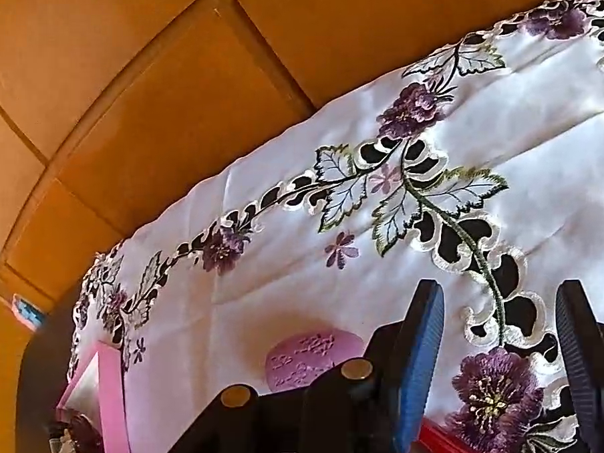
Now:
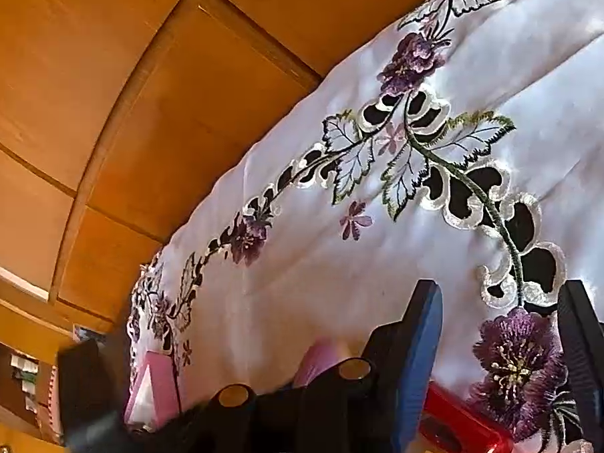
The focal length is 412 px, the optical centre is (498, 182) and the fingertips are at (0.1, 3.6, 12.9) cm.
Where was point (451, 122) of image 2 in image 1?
[447, 173]
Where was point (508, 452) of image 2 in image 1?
out of view
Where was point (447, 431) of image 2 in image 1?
out of view
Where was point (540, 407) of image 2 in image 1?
[513, 437]
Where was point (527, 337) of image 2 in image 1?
[505, 374]
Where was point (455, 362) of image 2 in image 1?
[434, 392]
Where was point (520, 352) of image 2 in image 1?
[497, 387]
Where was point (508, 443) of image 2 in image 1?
out of view
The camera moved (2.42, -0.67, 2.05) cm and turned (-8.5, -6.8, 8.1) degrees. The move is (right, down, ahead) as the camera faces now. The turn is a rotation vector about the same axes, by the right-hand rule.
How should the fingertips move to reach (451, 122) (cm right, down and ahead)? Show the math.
Match in image 1: (447, 173)
Lens distortion: small
Corrected for the turn = (447, 173) rotated by (8.5, 6.8, -8.1) degrees = (491, 116)
Shift in x = 491 − 451 = 40 px
Pixels from centre = 491 − 498 = -7 px
Depth = (focal length × move right − pixels from centre × move ahead) / shift = (412 × 2.42 − (-7) × 2.05) / 40 = (997.04 − (-14.35)) / 40 = 1011.39 / 40 = 25.3 cm
Right of the camera = (x − centre x) × depth / focal length = (451 − 498) × 25.3 / 412 = -2.9 cm
Down from the camera = (y − centre y) × depth / focal length = (122 − 182) × 25.3 / 412 = -3.7 cm
From the fingertips = (right, down, depth) − fingertips = (-2.9, -3.7, 25.3) − (0.1, 3.6, 12.9) = (-3.0, -7.3, 12.4) cm
Is that point where the fingertips would close? no
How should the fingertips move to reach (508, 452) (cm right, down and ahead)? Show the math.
Match in image 1: out of view, so can't triangulate
Depth ≈ 14.5 cm
Right of the camera ≈ 0.4 cm
Down from the camera ≈ 11.3 cm
From the fingertips = (right, down, depth) − fingertips = (0.4, 11.3, 14.5) − (0.1, 3.6, 12.9) = (0.3, 7.7, 1.6) cm
Is that point where the fingertips would close? no
